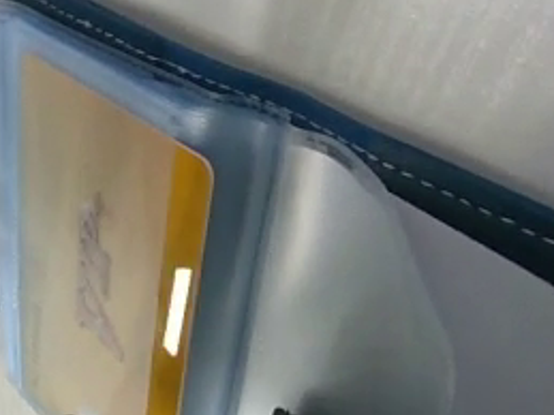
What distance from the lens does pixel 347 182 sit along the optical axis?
4.80 inches

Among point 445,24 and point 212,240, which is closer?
point 445,24

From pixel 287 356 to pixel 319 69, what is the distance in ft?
0.15

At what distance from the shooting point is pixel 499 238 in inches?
4.39

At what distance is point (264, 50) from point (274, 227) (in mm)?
28

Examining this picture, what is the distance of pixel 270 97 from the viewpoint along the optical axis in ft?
0.44

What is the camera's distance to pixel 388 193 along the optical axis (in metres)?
0.12

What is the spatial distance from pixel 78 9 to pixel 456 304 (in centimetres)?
9.0

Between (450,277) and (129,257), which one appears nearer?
(450,277)

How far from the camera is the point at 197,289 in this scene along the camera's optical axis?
0.14m

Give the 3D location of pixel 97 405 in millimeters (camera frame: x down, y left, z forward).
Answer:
(43, 39, 176)

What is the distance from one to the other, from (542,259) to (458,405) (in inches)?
0.96

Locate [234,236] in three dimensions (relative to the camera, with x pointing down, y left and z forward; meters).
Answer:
(0.005, 0.007, 0.139)

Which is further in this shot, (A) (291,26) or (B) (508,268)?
(A) (291,26)

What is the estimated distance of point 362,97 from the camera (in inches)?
4.96

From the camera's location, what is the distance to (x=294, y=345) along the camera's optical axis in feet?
0.45

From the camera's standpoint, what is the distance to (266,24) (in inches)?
5.29

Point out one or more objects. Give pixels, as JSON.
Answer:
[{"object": "clear plastic sleeves", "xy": [351, 313]}]
